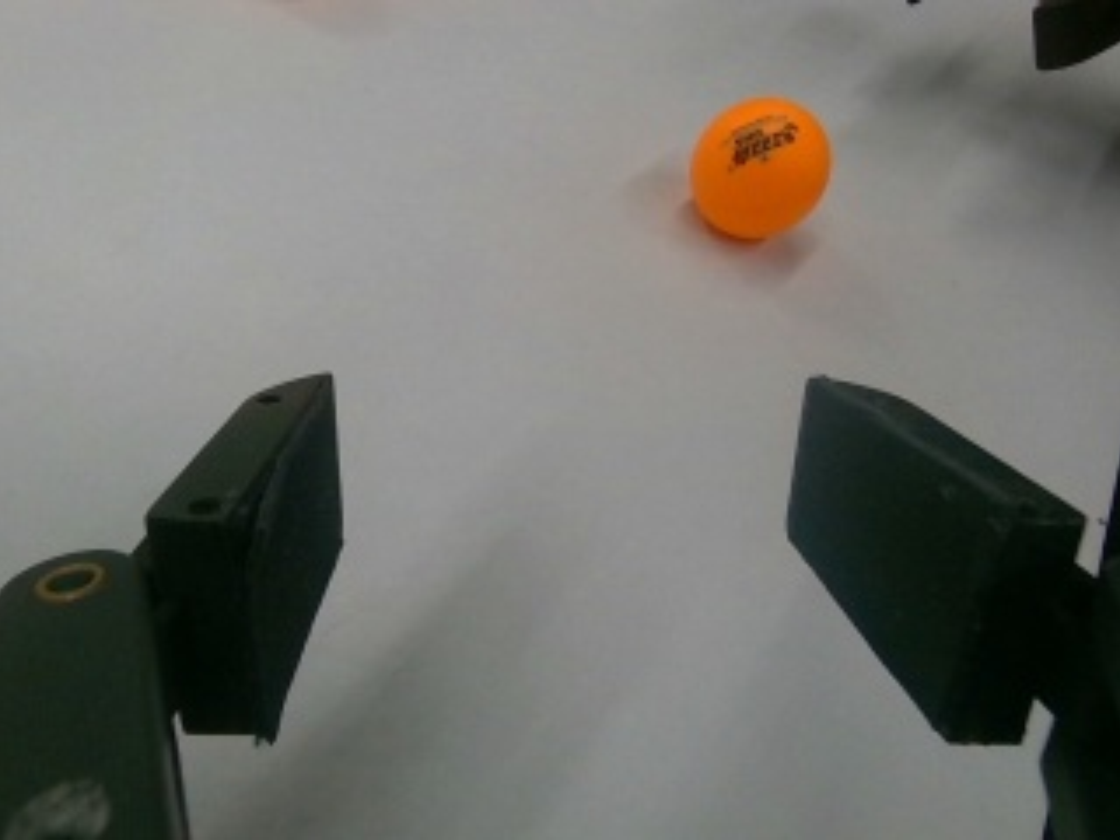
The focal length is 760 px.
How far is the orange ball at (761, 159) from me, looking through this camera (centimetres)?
20.9
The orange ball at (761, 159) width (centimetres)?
3.7
